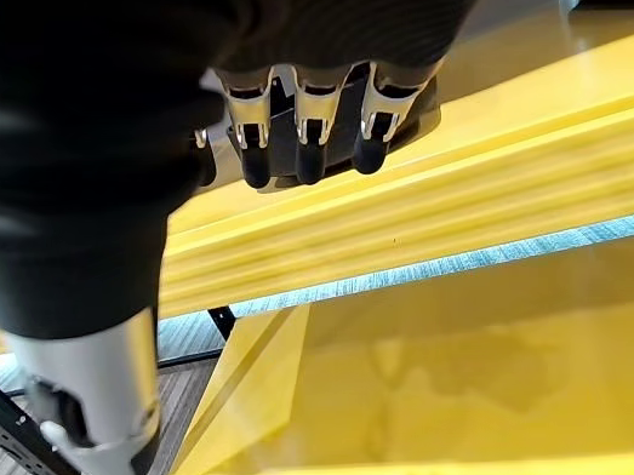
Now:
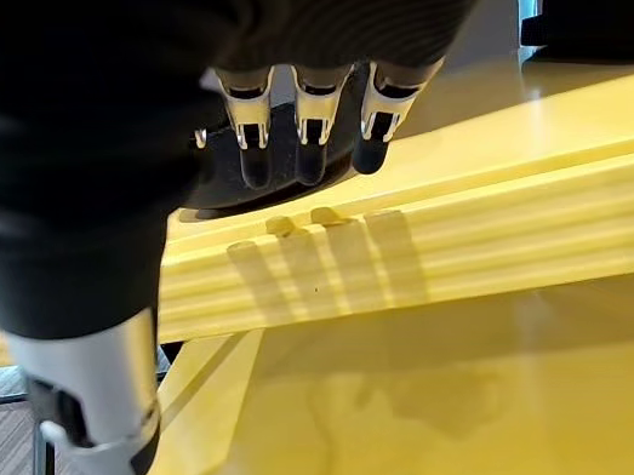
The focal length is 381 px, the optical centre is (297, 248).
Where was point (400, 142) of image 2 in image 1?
[452, 103]
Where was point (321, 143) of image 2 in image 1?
on the gripper
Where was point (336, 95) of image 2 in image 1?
on the gripper
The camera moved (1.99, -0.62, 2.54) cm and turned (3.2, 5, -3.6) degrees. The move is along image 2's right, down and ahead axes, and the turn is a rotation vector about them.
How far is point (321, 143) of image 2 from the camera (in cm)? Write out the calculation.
Match in image 1: it moves with the camera, so can't triangulate
Depth ≈ 15.5 cm
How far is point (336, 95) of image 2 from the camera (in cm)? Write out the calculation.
Match in image 1: it moves with the camera, so can't triangulate
Depth ≈ 13.5 cm
